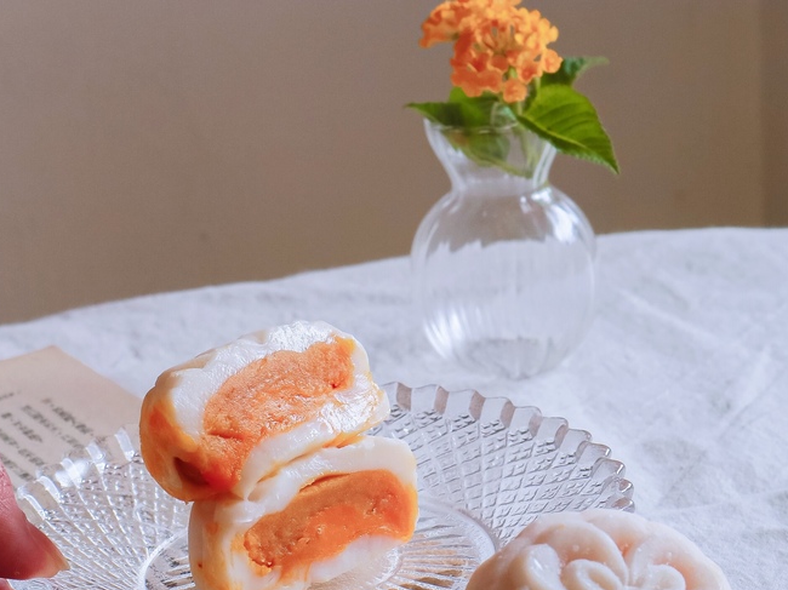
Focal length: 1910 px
[request] The point at <784, 571> is how far from the clear glass vase at <503, 256>, in mm? Just the number.
[reply] 164
[request] Depth reading at the clear glass vase at <503, 256>, in mm? Just the number.
[reply] 583
[request] what is distance of the halved mooncake at <256, 408> to the camera
I need it in mm. Just the number.
[reply] 431
[request] Is the distance from the camera to the point at <784, 571> smaller than the distance from the camera to the point at <654, 328>?
[reply] Yes.
[request] i need the depth for the point at <508, 328>
I need it in mm. Just the number.
[reply] 591
